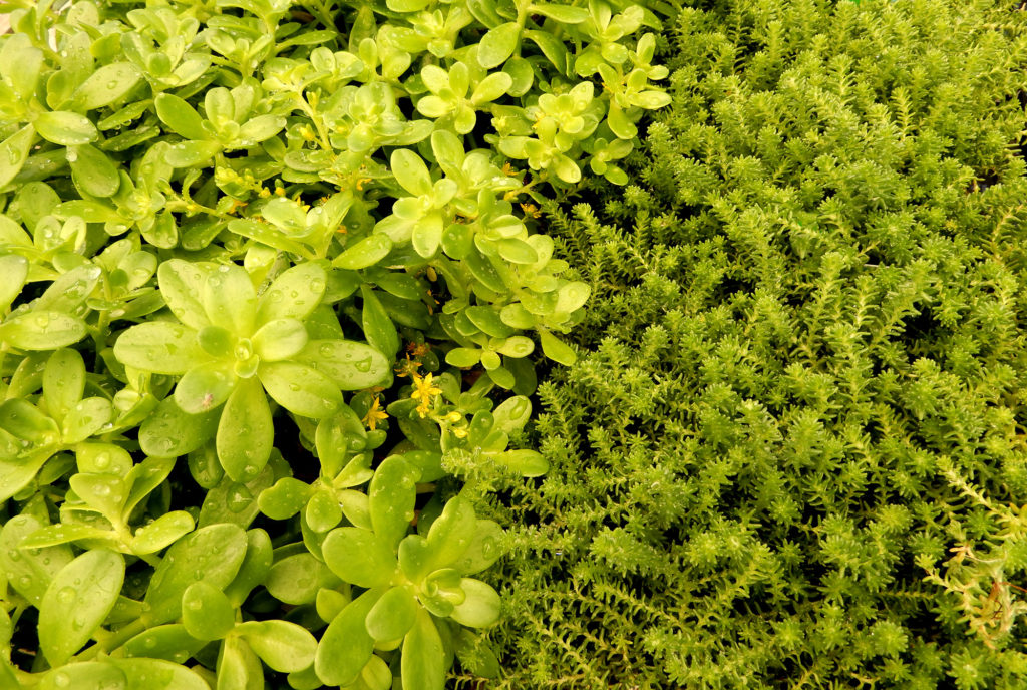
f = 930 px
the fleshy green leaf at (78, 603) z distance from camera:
18.0 centimeters
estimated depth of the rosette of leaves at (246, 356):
19.2 centimeters
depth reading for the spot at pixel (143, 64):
24.3 centimeters
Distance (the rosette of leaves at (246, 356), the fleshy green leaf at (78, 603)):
5.7 centimeters
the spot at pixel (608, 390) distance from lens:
21.8 centimeters
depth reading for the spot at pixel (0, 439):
19.8 centimeters
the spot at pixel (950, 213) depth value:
23.3 centimeters
